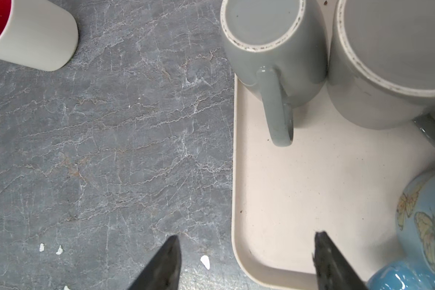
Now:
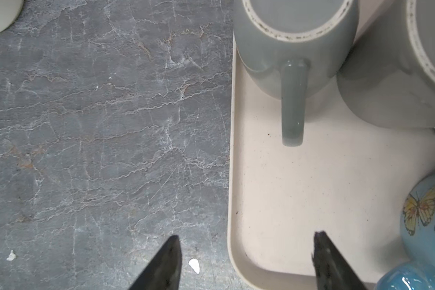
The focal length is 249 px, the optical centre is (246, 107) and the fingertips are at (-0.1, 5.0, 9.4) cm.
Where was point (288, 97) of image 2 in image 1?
[267, 100]
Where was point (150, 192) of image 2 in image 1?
[169, 194]
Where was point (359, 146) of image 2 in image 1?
[351, 148]
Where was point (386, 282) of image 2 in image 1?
[379, 278]
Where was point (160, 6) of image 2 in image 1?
[178, 38]
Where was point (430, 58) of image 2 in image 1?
[356, 54]
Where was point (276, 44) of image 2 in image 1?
[247, 55]
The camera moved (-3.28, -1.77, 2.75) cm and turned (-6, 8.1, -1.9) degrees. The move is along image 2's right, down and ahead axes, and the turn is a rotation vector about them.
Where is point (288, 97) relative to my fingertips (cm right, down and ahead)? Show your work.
Match in image 1: (267, 100)
Lens distortion: small
With the camera's turn undone = (267, 100) rotated by (6, -8.1, 1.9) degrees = (232, 74)
Disparity in x = 232 − 288 = -56 px
Pixels from centre = 232 − 246 = -14 px
Depth = (focal length × move right − pixels from centre × move ahead) / disparity = (249 × (-3.28) − (-14) × 2.75) / (-56) = (-816.72 − (-38.5)) / (-56) = -778.22 / (-56) = 13.9 cm
Right of the camera = (x − centre x) × depth / focal length = (288 − 246) × 13.9 / 249 = 2.3 cm
Down from the camera = (y − centre y) × depth / focal length = (97 − 107) × 13.9 / 249 = -0.6 cm
From the fingertips = (right, down, depth) − fingertips = (2.3, -0.6, 13.9) − (-0.1, 5.0, 9.4) = (2.4, -5.6, 4.5) cm
Is that point where the fingertips would close? no
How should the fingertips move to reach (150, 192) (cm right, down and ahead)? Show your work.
Match in image 1: (169, 194)
Lens distortion: small
With the camera's turn undone = (169, 194) rotated by (6, -8.1, 1.9) degrees = (129, 166)
Disparity in y = 166 − 192 = -26 px
Pixels from centre = 166 − 107 = 59 px
Depth = (focal length × move down − pixels from centre × move ahead) / disparity = (249 × (-1.77) − 59 × 2.75) / (-26) = (-440.73 − 162.25) / (-26) = -602.98 / (-26) = 23.2 cm
Right of the camera ≈ -8.9 cm
Down from the camera ≈ 7.4 cm
From the fingertips = (right, down, depth) − fingertips = (-8.9, 7.4, 23.2) − (-0.1, 5.0, 9.4) = (-8.8, 2.4, 13.8) cm
Is that point where the fingertips would close? no
